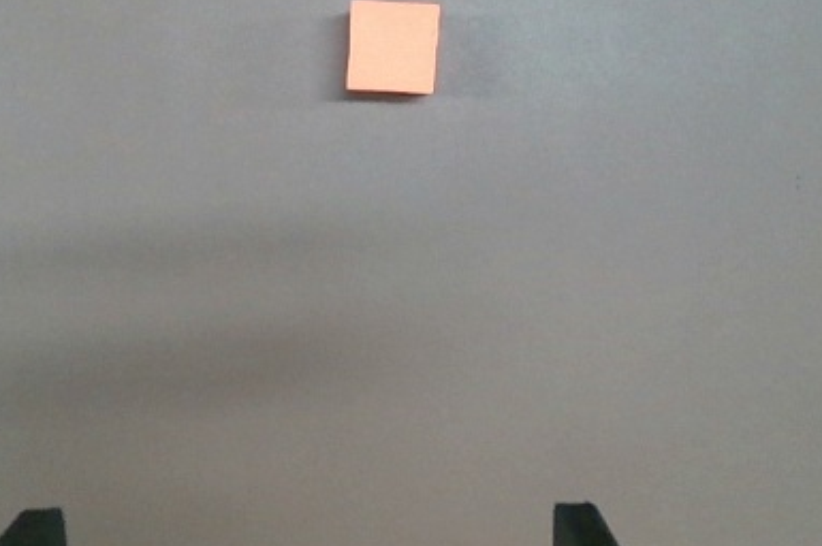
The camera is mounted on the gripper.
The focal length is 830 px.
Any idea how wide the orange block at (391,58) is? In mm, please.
58
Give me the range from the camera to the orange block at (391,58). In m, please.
0.566
